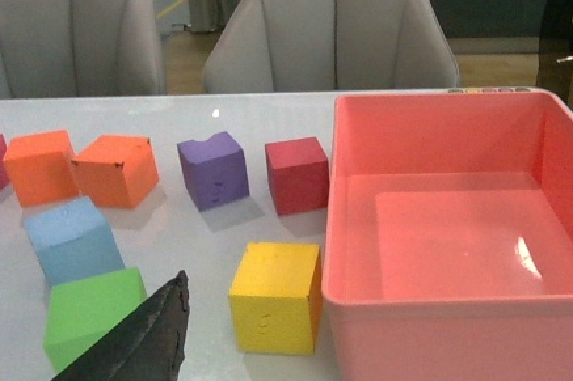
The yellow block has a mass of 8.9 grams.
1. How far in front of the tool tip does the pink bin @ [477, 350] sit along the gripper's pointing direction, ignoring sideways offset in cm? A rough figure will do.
Something like 16 centimetres.
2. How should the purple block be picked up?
Grasp it gently by two opposite sides and lift it straight up.
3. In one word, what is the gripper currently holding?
Nothing
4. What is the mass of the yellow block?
8.9 grams
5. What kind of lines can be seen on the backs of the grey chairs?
Vertical seam lines
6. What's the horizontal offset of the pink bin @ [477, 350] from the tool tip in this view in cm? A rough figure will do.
8 centimetres right.
